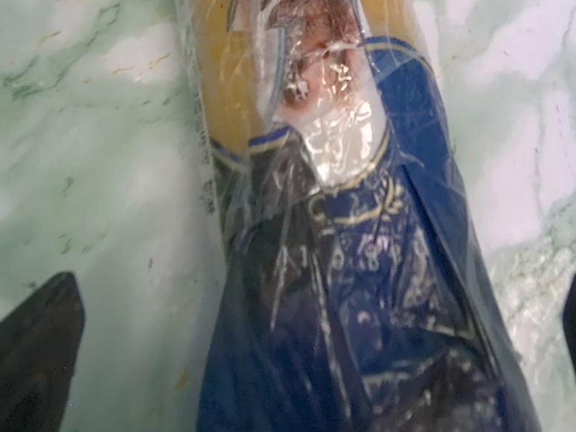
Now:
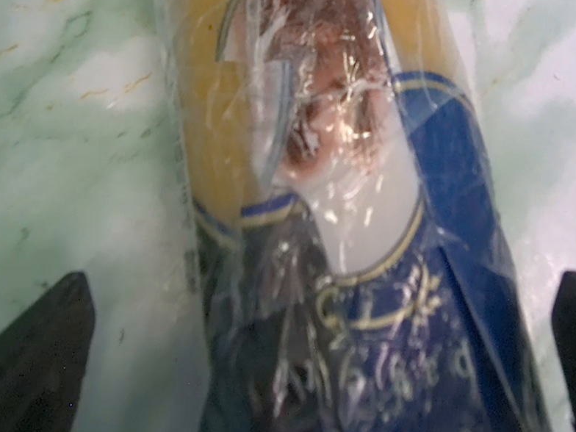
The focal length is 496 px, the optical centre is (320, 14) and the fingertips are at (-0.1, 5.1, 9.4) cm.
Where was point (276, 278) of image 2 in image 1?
[277, 190]
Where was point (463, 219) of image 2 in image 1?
[422, 147]
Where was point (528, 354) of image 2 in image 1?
[473, 248]
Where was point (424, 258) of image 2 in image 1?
[389, 172]
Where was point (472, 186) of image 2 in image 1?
[428, 124]
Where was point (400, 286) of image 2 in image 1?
[372, 193]
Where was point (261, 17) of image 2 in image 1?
out of view
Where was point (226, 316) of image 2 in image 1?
[239, 221]
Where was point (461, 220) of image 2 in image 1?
[420, 148]
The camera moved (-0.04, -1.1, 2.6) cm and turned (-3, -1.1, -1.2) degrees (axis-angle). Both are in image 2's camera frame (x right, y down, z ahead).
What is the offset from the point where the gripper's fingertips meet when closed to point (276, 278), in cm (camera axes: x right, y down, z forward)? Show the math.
Same point in image 1: (277, 190)
Lens distortion: small
With the camera's turn undone = (277, 190) rotated by (3, 1.1, 1.2) degrees = (284, 160)
Disparity in y = 160 - 278 = -118 px
Pixels from centre = 160 - 14 = 146 px
Depth = (focal length * move down - pixels from centre * move ahead) / disparity = (496 * (-1.1) - 146 * 2.6) / (-118) = (-545.6 - 379.6) / (-118) = -925.2 / (-118) = 7.8 cm
Right of the camera ≈ -0.7 cm
Down from the camera ≈ 3.9 cm
From the fingertips = (right, down, depth) - fingertips = (-0.7, 3.9, 7.8) - (-0.1, 5.1, 9.4) = (-0.6, -1.2, -1.6) cm
Is that point where the fingertips would close? maybe
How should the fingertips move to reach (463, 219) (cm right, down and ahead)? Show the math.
Same point in image 1: (422, 147)
Lens distortion: small
With the camera's turn undone = (422, 147) rotated by (3, 1.1, 1.2) degrees = (428, 122)
Disparity in y = 122 - 219 = -97 px
Pixels from centre = 122 - 14 = 108 px
Depth = (focal length * move down - pixels from centre * move ahead) / disparity = (496 * (-1.1) - 108 * 2.6) / (-97) = (-545.6 - 280.8) / (-97) = -826.4 / (-97) = 8.5 cm
Right of the camera ≈ 2.5 cm
Down from the camera ≈ 3.3 cm
From the fingertips = (right, down, depth) - fingertips = (2.5, 3.3, 8.5) - (-0.1, 5.1, 9.4) = (2.6, -1.8, -0.9) cm
Is that point where the fingertips would close? no
